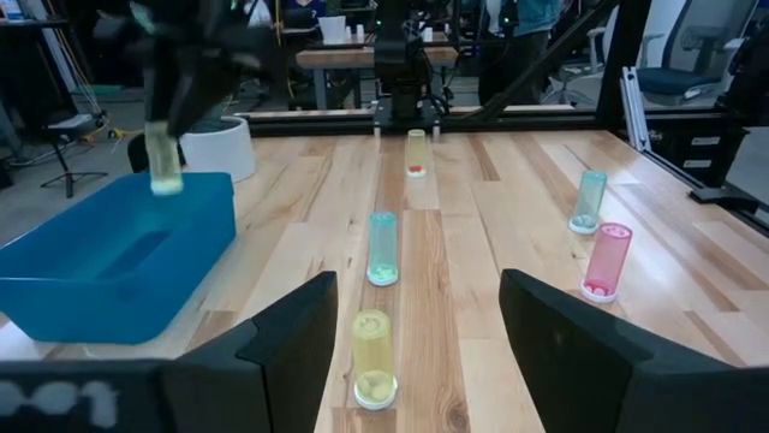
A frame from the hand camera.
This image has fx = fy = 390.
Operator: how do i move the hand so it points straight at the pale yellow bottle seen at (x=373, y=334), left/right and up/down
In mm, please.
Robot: Needs 18 mm left and 79 mm down to point at the pale yellow bottle seen at (x=373, y=334).
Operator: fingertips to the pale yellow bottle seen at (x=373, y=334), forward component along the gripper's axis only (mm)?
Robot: Approximately 86 mm.
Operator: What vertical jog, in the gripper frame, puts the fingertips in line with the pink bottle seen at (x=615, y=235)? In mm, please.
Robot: The gripper's vertical error to the pink bottle seen at (x=615, y=235), expressed in its own frame, is 56 mm down.
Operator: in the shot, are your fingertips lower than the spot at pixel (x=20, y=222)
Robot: Yes.
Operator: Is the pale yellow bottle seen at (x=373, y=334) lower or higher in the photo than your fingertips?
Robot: The pale yellow bottle seen at (x=373, y=334) is lower in the photo.
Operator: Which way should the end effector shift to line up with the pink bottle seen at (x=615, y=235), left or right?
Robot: I'm going with right.
